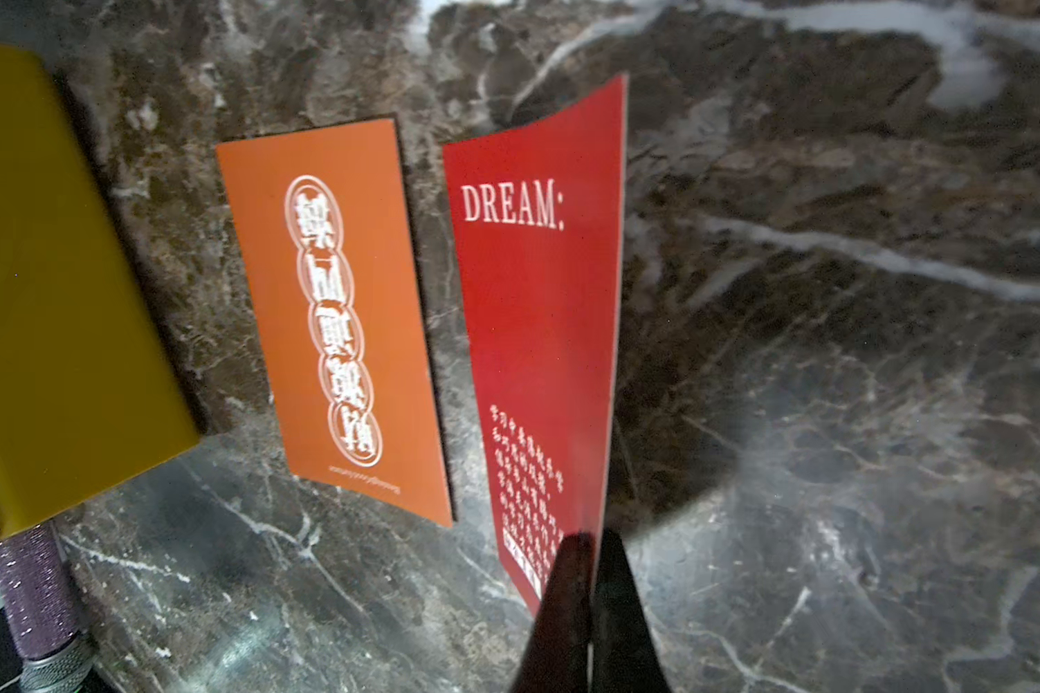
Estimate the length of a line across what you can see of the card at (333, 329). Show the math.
True span: about 14.1 cm
Edges: (304, 131), (358, 491)
Span in pixels = sqrt((358 - 304)^2 + (491 - 131)^2) = 364 px
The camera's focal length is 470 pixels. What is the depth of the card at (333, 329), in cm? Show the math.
Depth = focal length * true span / span in pixels = 470 * 14.1 / 364 = 18.2 cm
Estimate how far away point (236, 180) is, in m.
0.193
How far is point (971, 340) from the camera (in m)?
0.096
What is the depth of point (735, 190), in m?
0.109
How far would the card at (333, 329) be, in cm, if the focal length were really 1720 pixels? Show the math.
Depth = focal length * true span / span in pixels = 1720 * 14.1 / 364 = 66.6 cm
